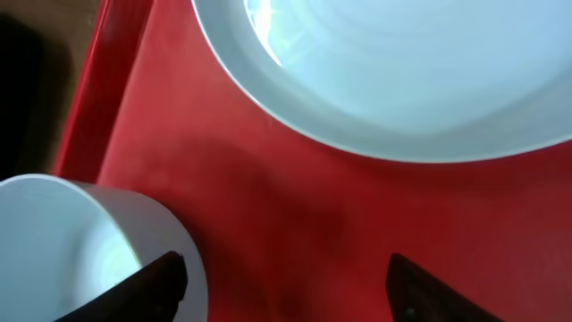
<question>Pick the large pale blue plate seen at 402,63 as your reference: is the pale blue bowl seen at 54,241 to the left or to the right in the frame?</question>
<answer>left</answer>
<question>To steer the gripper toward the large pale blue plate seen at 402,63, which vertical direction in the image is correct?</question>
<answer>up</answer>
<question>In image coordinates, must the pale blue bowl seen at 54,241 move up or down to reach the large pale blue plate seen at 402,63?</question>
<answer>up</answer>
